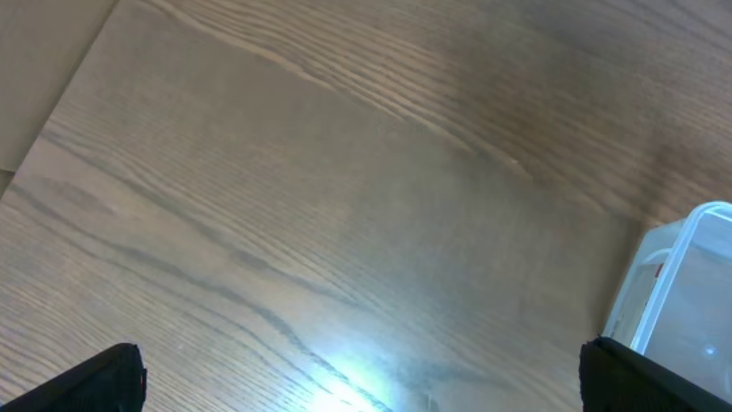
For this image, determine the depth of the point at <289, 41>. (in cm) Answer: 48.4 centimeters
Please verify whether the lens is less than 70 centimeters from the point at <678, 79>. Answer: yes
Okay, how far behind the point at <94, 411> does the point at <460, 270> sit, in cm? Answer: 33.9 centimeters
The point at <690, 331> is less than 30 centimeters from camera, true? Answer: no
